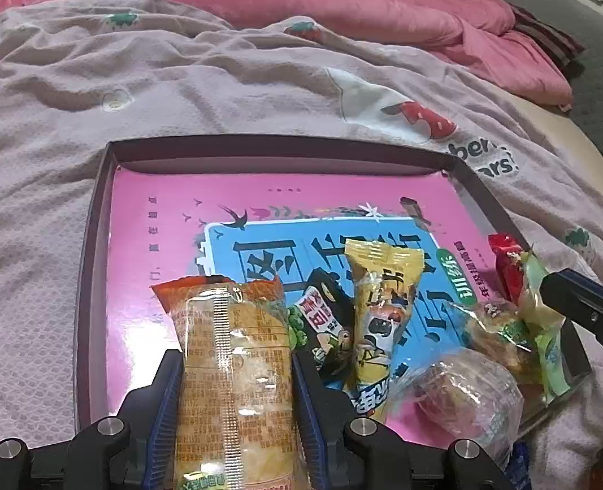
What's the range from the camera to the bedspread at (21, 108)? It's roughly 222 mm from the lens.
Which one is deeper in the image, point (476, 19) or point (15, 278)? point (476, 19)
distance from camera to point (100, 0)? The depth is 356 mm.
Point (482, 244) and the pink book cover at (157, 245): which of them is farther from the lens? Point (482, 244) is the farther one.
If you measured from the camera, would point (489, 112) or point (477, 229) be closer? Point (477, 229) is closest.
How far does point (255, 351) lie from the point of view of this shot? It's 103 mm away.
